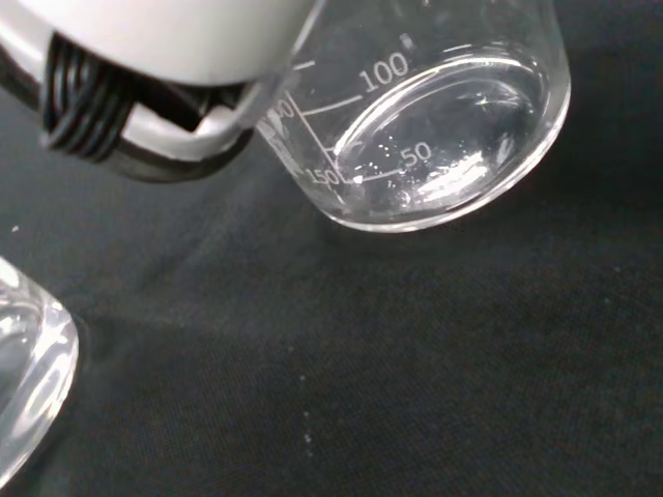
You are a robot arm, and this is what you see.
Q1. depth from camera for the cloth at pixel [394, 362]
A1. ~0.11 m

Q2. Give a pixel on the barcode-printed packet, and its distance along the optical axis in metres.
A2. I don't see any barcode-printed packet in this image.

